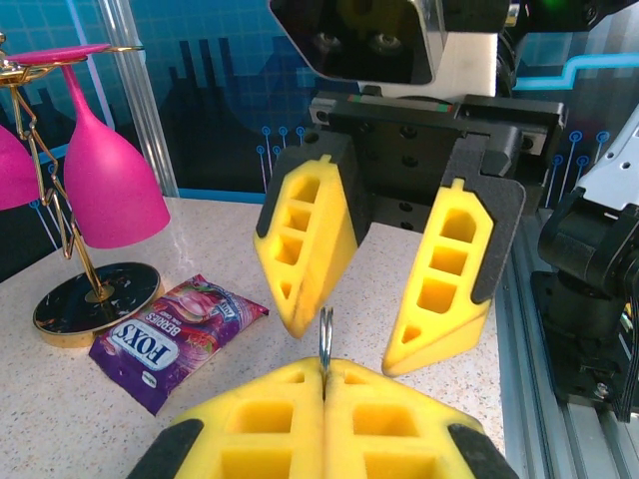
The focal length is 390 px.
**Question:** Guess how far the spot at (x=260, y=200) is from the lens. Answer in inches. Answer in JSON.
**Answer:** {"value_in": 32}

**Question:** i need the depth for the spot at (x=189, y=345)
Answer in inches. Answer in JSON.
**Answer:** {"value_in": 16}

**Question:** Is it more than 10 inches from the camera to the spot at (x=336, y=262)? Answer in JSON.
**Answer:** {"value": false}

**Question:** Between the spot at (x=260, y=200) and the spot at (x=531, y=136), what's the distance? Answer in inches. Answer in JSON.
**Answer:** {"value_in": 28}

